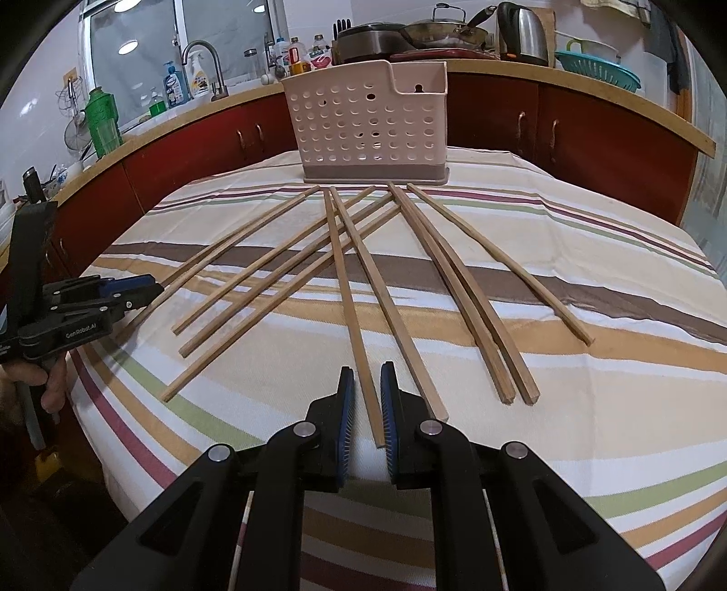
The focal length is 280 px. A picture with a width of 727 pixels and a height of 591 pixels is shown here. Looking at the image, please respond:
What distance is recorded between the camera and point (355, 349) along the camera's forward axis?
0.145m

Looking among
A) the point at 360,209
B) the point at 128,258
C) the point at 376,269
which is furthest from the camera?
the point at 128,258

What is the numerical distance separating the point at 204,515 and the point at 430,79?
37.7 centimetres

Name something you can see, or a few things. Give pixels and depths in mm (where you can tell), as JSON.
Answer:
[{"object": "striped cloth", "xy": [567, 218], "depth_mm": 214}, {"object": "kettle", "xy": [522, 33]}, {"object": "pale pink perforated utensil holder", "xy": [370, 122], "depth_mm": 252}, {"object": "red kitchen counter", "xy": [590, 122]}]

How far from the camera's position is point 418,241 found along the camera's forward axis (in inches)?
8.17

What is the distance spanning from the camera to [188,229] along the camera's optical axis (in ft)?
0.993

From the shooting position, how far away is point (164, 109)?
30.92 inches

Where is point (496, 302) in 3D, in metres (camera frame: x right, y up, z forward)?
(0.079, 0.003, 0.154)

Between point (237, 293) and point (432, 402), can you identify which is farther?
point (237, 293)

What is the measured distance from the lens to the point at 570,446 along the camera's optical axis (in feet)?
0.290

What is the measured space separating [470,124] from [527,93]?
185 mm

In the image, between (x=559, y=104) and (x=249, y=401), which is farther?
(x=559, y=104)

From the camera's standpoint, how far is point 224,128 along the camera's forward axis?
641 millimetres

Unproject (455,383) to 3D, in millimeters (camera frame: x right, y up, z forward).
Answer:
(43, -36, 124)

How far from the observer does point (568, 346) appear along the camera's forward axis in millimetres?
124

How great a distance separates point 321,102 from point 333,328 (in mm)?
258

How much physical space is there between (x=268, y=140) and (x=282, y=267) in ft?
2.619

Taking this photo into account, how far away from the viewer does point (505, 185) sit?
0.267 meters
